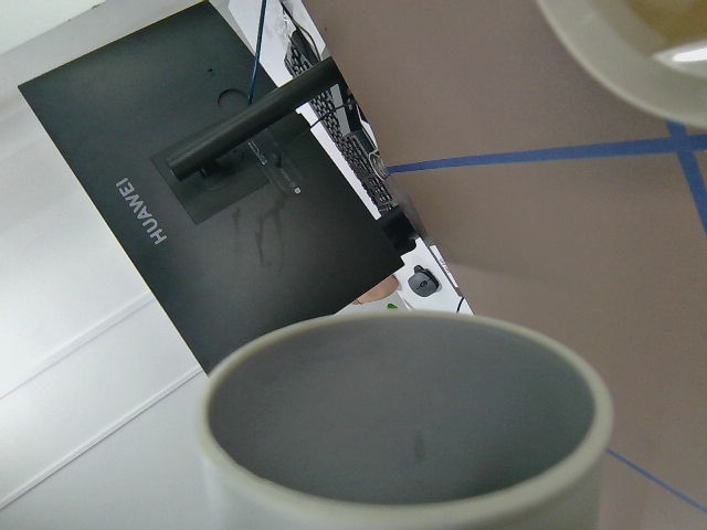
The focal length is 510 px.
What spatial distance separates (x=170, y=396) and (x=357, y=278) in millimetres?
2053

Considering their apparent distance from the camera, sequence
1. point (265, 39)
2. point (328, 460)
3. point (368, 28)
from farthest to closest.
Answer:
point (265, 39), point (368, 28), point (328, 460)

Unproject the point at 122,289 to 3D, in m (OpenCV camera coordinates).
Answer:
(-1.072, 0.122, 2.352)

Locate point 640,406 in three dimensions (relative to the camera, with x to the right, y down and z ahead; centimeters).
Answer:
(27.5, 13.9, 49.2)

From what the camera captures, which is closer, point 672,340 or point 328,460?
point 328,460

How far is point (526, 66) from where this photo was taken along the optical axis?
0.353 metres

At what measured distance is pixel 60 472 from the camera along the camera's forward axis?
236.6 cm

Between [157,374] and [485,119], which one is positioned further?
[157,374]

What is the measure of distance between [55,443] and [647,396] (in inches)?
102.18

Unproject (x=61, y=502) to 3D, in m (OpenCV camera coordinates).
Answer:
(-1.375, 1.124, 2.381)

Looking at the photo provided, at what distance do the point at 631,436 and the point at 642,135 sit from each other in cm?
37.5

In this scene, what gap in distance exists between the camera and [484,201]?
0.513 m

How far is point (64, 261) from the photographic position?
7.434ft

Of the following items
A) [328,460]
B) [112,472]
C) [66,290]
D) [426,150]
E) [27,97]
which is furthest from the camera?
[112,472]

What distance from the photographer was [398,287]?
1.410 meters

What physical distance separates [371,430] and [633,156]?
0.270 m

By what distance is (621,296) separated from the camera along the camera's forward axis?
41.6 centimetres

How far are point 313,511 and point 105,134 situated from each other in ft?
2.508

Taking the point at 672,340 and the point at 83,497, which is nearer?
the point at 672,340

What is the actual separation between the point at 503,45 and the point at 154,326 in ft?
7.712

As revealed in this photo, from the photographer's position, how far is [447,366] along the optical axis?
142 millimetres

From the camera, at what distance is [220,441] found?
12.1 centimetres

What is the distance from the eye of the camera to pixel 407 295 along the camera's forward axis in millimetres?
1381
